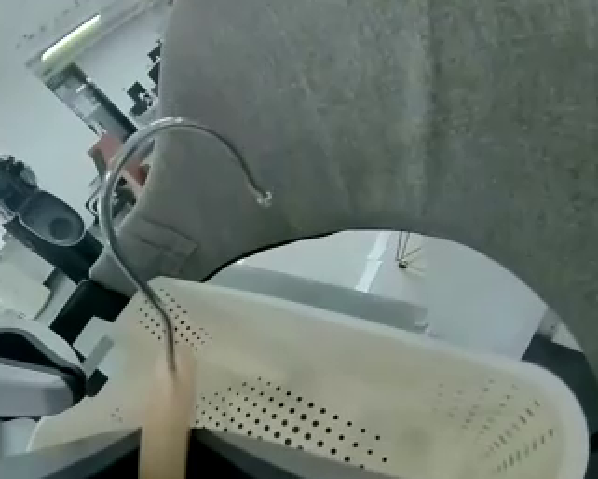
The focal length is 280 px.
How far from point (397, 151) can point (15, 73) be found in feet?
12.809

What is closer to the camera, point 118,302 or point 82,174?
point 118,302

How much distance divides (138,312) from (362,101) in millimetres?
286

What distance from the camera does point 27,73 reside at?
6.653 feet

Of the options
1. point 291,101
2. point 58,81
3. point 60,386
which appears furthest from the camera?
point 58,81

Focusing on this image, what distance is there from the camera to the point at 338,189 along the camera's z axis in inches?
10.08

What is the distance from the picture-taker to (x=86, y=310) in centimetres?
24.8

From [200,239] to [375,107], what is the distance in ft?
0.681

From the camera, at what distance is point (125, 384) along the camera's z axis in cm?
23.0

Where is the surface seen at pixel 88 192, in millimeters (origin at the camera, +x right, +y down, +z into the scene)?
(-2306, -648, 2627)

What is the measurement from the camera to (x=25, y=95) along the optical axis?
79.71 inches

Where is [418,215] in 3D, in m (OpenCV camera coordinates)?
(0.091, -0.020, 0.231)

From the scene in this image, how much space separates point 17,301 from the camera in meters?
1.724

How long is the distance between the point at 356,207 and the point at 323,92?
97 mm

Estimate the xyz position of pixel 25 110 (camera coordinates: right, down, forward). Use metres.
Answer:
(-2.715, -1.618, 2.031)

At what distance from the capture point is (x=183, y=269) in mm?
304

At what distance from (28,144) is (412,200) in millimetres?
3544

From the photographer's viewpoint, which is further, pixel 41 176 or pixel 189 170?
pixel 41 176

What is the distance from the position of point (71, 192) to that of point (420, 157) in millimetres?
3427

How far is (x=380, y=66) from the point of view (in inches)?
7.07

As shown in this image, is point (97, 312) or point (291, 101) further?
point (97, 312)

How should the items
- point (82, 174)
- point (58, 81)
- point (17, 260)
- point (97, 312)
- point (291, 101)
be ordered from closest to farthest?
point (291, 101) < point (97, 312) < point (17, 260) < point (82, 174) < point (58, 81)

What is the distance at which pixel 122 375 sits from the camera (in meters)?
0.235
